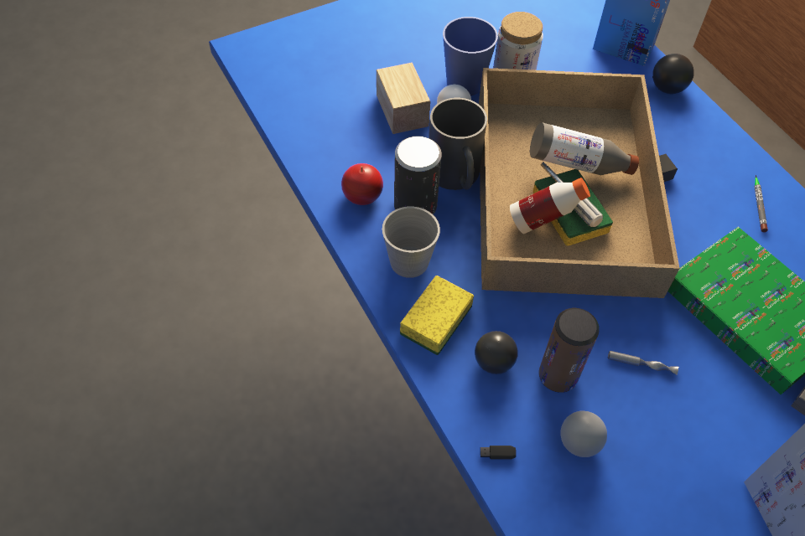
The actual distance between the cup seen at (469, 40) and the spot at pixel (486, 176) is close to 0.31 m.
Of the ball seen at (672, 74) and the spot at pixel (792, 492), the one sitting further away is the ball seen at (672, 74).
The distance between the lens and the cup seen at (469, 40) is 1.38 m.
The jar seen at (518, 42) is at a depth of 1.31 m.
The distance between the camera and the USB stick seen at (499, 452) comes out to 1.02 m.
